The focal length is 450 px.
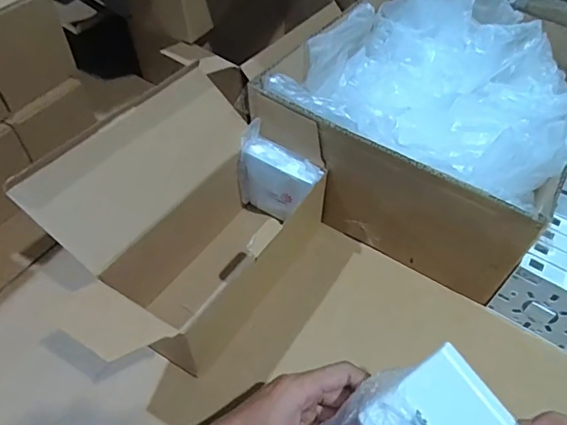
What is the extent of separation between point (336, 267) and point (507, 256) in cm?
17.9

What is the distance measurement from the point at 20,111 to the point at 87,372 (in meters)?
0.283

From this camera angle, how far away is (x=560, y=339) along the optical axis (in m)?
0.433

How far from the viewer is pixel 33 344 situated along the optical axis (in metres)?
0.451

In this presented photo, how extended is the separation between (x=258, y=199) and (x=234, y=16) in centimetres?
30.7

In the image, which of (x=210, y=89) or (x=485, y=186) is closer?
(x=485, y=186)

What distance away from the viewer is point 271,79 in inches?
17.93

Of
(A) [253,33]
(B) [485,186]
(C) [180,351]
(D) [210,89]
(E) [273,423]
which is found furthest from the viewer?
(A) [253,33]

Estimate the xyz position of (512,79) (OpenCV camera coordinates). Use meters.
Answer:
(0.277, -0.161, 0.522)

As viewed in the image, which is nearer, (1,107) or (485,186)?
(485,186)

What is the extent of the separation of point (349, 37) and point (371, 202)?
212mm

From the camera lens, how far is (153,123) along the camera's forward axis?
44.3cm

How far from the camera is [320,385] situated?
33.7cm

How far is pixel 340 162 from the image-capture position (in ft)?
1.474

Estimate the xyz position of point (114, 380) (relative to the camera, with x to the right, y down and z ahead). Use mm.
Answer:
(-152, 154, 433)

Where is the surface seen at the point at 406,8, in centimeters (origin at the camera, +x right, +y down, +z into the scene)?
(15.1, -25.0, 54.4)

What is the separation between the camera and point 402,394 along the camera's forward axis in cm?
30.7

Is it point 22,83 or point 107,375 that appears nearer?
point 107,375

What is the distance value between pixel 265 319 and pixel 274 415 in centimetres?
14.2

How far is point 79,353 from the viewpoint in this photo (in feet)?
1.468

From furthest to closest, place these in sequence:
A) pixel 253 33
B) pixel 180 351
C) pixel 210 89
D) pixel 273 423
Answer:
pixel 253 33 → pixel 210 89 → pixel 180 351 → pixel 273 423

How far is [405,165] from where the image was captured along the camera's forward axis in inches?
15.66

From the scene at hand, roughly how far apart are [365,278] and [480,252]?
37.6 cm
